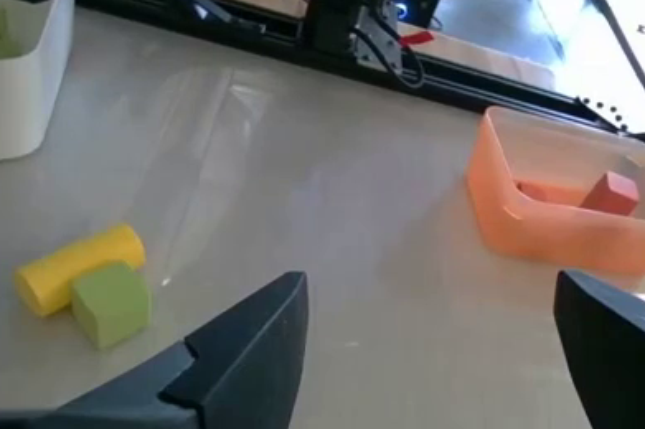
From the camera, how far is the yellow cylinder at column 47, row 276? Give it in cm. 27.5
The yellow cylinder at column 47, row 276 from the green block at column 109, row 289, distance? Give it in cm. 3.2
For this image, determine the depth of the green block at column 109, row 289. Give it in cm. 27.8
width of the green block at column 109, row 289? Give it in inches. 1.5
